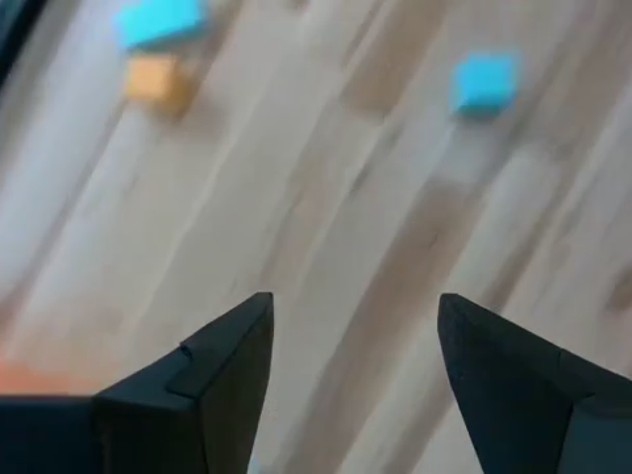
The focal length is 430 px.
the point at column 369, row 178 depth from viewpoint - 0.30 m
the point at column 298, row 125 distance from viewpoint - 0.31 m
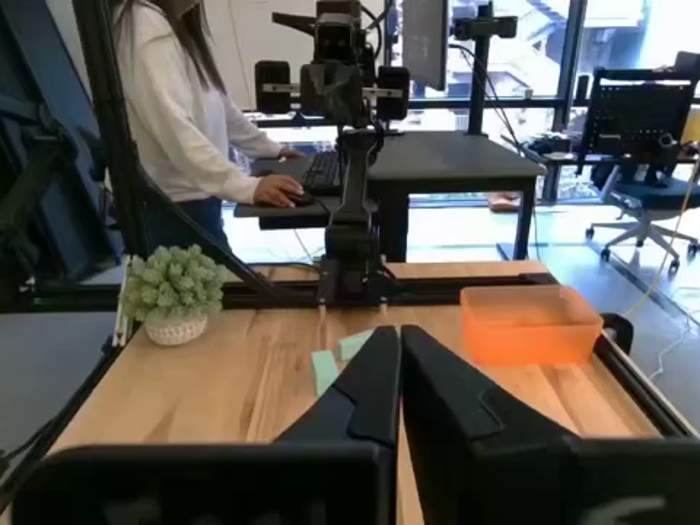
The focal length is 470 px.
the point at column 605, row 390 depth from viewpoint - 0.63 m
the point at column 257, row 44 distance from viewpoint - 2.71 m
